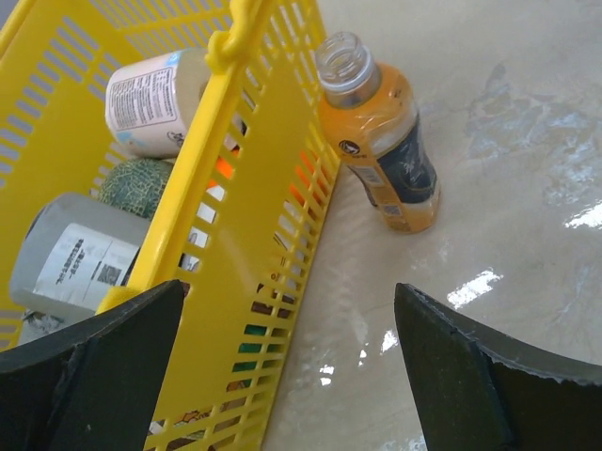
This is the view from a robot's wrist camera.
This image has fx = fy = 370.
Would you mind estimating how wide the bottle located at <367, 108> is? Roughly is fine. Tell me briefly.
Around 57 millimetres across.

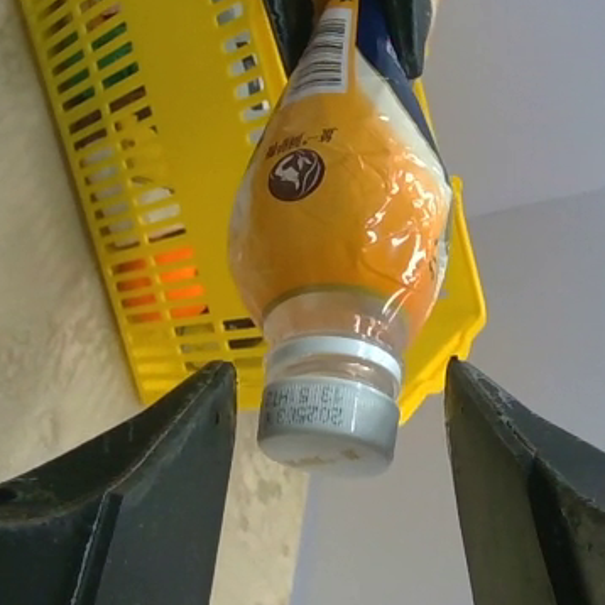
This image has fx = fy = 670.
Would you mind estimating how wide the small round white plastic cap located at <325, 425> is? Roughly is fine. Tell me briefly.
Around 29 millimetres across.

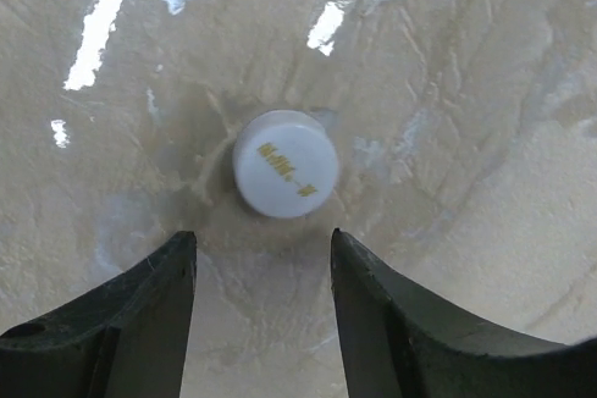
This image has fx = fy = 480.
Would you mind estimating how wide the white cap is? Roughly is fine. Tell me briefly.
Around 29 millimetres across.

